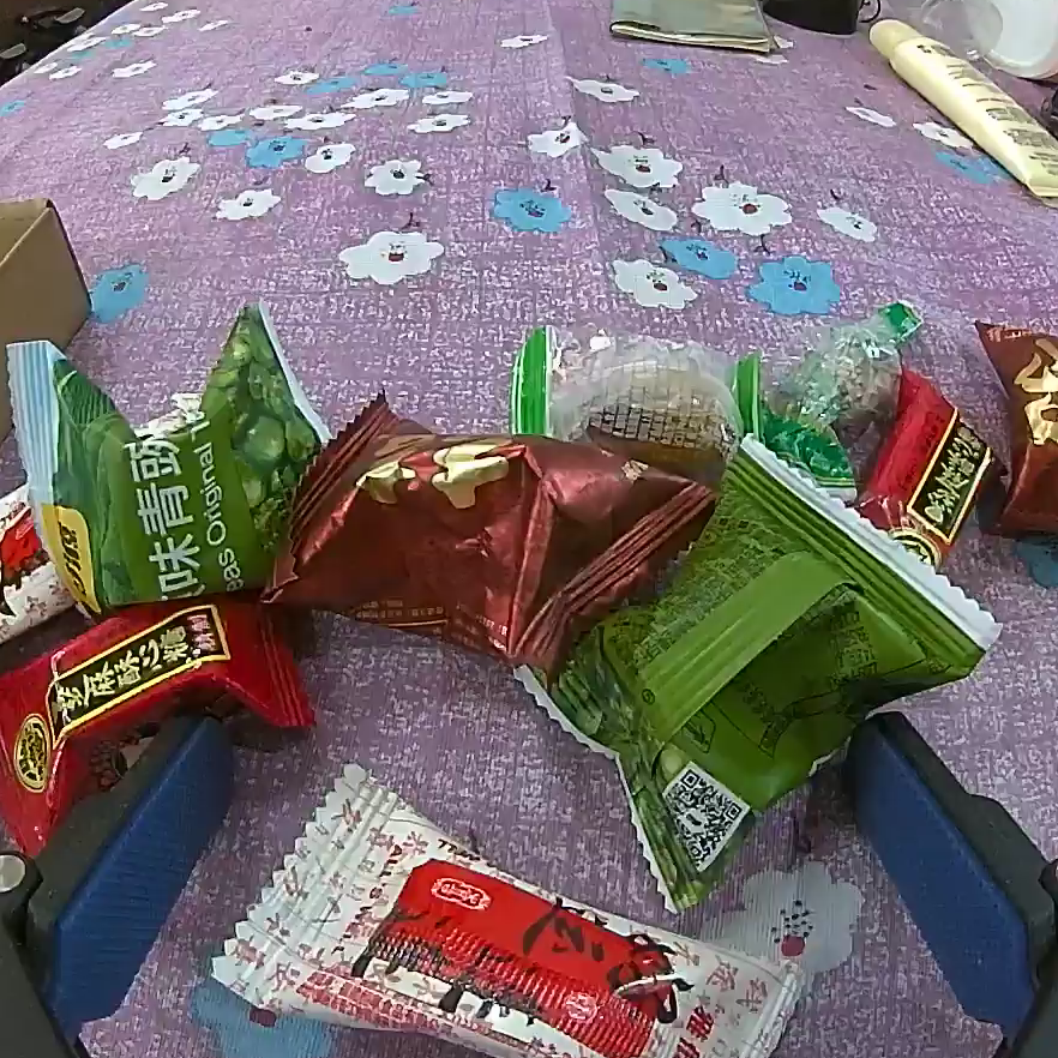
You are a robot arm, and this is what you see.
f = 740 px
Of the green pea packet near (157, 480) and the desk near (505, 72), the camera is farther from the desk.
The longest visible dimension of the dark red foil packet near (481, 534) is 0.06 metres.
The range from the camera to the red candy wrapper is 0.10 metres.
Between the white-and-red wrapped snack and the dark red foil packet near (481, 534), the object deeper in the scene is the dark red foil packet.
